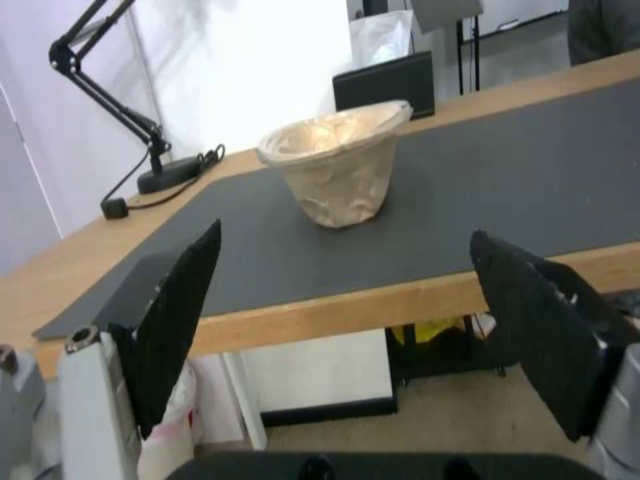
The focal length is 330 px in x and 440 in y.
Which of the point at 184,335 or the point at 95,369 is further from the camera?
the point at 184,335

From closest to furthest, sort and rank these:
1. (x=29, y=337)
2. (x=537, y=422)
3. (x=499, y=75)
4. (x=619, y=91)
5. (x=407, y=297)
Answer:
(x=407, y=297) < (x=29, y=337) < (x=619, y=91) < (x=537, y=422) < (x=499, y=75)

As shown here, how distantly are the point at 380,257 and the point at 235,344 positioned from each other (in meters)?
0.130

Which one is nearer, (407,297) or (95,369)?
(95,369)

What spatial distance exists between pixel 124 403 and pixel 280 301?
0.179 metres

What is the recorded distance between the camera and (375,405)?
3.780ft

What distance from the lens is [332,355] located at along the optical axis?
3.634 ft

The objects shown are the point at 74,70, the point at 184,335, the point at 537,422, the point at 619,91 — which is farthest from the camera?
the point at 537,422

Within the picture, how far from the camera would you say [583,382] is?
7.5 cm

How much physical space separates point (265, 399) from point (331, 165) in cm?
108.0

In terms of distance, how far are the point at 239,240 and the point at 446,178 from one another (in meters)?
0.238

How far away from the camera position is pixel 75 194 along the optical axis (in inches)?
36.76

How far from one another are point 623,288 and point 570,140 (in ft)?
0.669

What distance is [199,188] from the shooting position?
613 mm

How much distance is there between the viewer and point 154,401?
0.280ft

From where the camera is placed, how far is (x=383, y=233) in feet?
0.975

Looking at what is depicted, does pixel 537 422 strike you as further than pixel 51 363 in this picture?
Yes

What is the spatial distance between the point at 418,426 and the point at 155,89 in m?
1.141

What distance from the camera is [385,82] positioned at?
0.630 meters

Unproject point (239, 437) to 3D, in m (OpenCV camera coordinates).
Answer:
(-0.294, 0.533, 1.182)

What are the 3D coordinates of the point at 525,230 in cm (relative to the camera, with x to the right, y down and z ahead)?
(15.7, -0.8, 24.4)

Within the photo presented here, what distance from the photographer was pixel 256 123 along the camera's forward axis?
837 mm

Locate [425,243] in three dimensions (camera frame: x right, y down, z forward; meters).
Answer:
(0.086, 0.000, 0.265)
